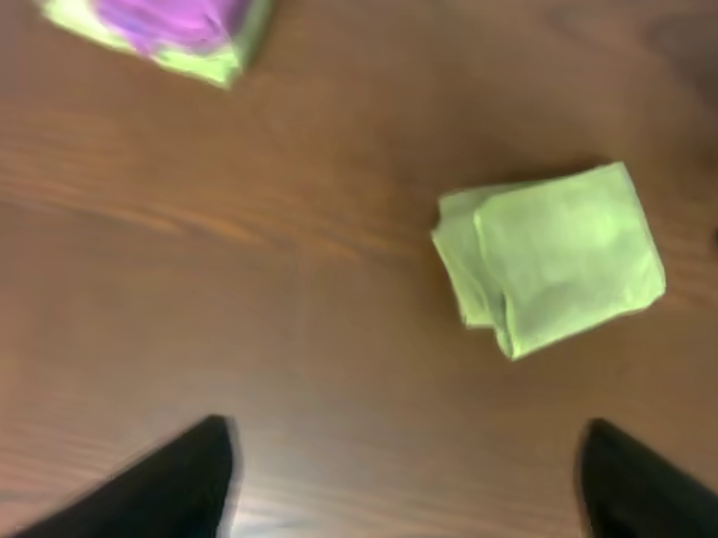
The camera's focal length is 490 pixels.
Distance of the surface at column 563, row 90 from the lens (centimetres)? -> 40.6 cm
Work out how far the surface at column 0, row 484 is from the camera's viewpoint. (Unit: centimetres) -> 32.4 cm
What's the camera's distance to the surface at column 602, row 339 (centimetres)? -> 35.7 cm
